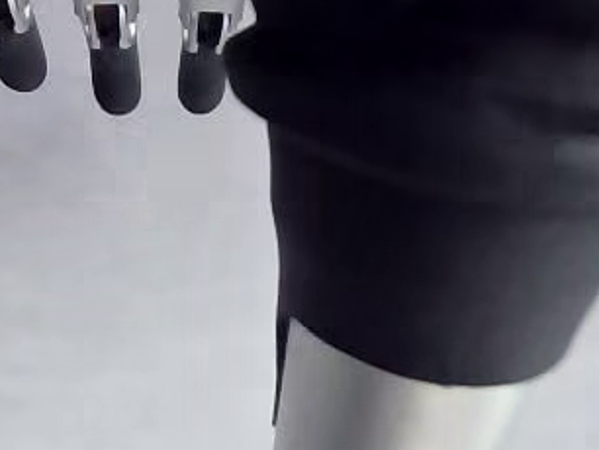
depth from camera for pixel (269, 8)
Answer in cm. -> 8.7 centimeters
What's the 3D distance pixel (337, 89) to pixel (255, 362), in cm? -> 67.0 centimeters
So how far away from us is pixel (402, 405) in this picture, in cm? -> 12.2 centimeters
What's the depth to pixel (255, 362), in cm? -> 72.1 centimeters
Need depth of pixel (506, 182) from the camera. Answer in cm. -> 9.1 centimeters
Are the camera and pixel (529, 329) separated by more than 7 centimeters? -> yes
